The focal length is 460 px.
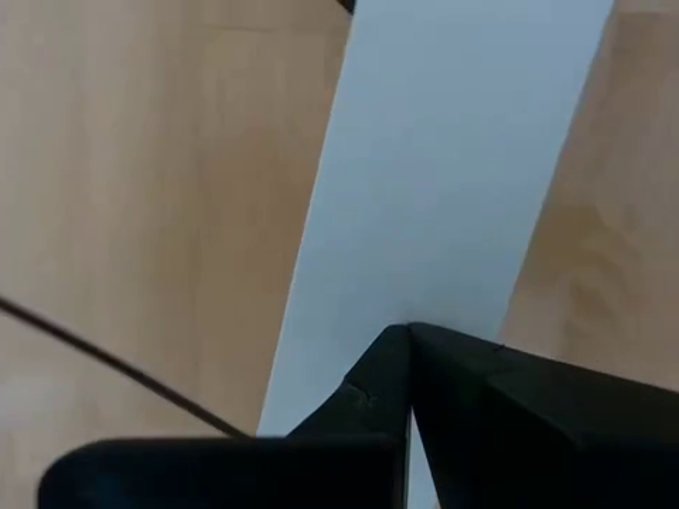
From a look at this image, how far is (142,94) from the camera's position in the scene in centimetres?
13.4

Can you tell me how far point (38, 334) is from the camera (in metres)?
0.164

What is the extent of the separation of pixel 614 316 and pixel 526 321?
2.4 cm

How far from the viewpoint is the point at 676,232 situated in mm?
112

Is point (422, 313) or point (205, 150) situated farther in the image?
point (205, 150)

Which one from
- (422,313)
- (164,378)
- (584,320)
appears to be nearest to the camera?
(422,313)

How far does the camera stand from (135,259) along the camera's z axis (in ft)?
0.478

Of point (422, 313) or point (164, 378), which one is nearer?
point (422, 313)

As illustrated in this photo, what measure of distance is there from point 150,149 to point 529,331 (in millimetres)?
122

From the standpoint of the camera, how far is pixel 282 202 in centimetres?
13.1

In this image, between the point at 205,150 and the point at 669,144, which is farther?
the point at 205,150

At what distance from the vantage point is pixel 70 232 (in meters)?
0.149

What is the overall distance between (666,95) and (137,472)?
12.9cm

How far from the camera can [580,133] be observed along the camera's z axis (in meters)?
0.111

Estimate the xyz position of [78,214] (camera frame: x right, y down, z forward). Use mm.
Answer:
(-80, -12, 147)

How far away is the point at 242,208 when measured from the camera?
13.4 cm

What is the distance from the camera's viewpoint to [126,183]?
0.461ft

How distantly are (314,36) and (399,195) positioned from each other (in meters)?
0.052

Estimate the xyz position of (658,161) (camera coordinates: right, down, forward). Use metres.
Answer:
(0.080, -0.023, 0.108)

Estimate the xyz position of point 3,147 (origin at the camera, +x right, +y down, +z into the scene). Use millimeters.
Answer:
(-103, -33, 148)

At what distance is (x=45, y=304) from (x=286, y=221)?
0.091 meters

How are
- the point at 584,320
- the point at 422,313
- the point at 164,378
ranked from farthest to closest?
the point at 164,378
the point at 584,320
the point at 422,313

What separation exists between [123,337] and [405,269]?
0.103 meters
